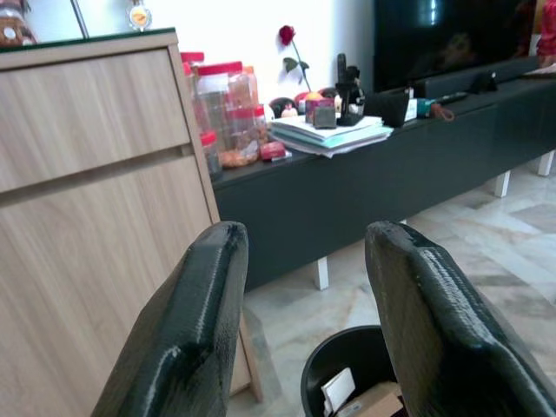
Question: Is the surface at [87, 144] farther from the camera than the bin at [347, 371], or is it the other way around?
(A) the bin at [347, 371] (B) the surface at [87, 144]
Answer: A

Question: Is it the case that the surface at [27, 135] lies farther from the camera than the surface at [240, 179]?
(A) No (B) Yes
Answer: A

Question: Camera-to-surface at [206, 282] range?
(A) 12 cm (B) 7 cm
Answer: B

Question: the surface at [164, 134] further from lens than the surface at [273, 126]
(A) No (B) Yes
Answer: A

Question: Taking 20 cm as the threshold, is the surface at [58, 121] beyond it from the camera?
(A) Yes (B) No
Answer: A

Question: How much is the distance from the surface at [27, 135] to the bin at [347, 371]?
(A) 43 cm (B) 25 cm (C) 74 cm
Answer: C

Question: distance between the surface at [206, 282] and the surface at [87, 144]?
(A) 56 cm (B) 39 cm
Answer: A

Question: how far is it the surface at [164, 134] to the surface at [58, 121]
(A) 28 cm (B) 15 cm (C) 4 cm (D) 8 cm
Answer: B

